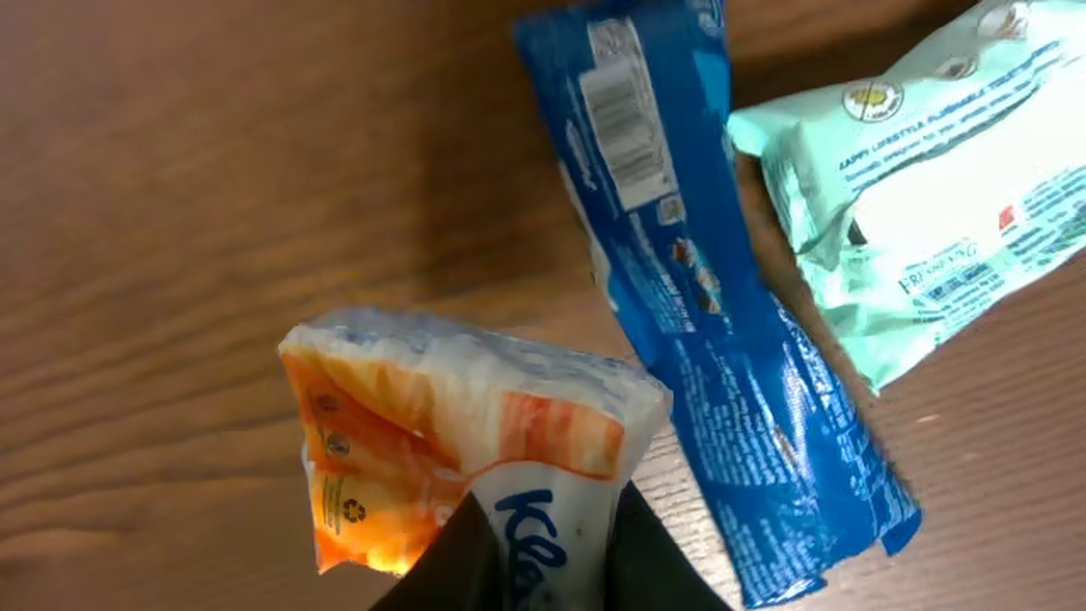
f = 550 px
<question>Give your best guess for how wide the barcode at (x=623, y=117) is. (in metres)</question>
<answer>About 0.016 m.</answer>
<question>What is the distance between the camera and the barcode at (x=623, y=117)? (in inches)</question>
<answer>About 5.4 in.</answer>
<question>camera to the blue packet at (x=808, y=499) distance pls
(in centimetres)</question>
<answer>About 14.3 cm.</answer>
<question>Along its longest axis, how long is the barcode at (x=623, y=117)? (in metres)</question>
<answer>About 0.036 m.</answer>
